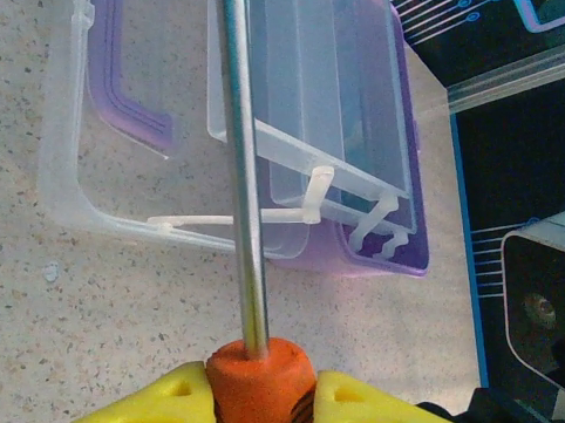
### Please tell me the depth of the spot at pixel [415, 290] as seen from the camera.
About 54.6 cm.

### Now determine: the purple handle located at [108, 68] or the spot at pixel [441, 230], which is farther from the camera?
The spot at pixel [441, 230].

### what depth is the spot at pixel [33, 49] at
About 22.7 cm.

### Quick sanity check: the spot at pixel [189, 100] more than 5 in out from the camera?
Yes.

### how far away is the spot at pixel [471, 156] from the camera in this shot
About 83.2 cm.

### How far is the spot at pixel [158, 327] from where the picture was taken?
About 25.3 cm.

